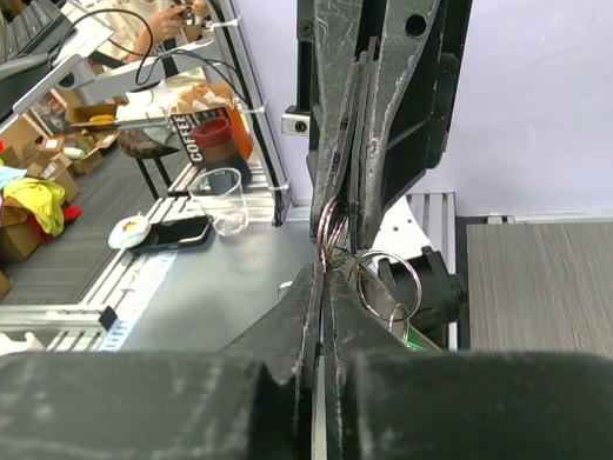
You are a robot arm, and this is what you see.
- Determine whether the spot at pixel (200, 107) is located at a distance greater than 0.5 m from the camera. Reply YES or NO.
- YES
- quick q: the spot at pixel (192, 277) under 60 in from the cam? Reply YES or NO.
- YES
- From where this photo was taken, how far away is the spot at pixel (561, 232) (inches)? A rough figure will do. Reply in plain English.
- From where the picture was taken, the spot at pixel (561, 232) is about 25 in away.
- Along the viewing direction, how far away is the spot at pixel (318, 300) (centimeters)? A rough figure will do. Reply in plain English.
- In camera coordinates, the spot at pixel (318, 300) has a depth of 11 cm.
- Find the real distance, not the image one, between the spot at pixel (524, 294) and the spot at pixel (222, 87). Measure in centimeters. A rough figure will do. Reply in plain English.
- The vector from the spot at pixel (524, 294) to the spot at pixel (222, 87) has a length of 68 cm.
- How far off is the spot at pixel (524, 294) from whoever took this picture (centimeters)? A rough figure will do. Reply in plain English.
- The range from the camera to the spot at pixel (524, 294) is 57 cm.
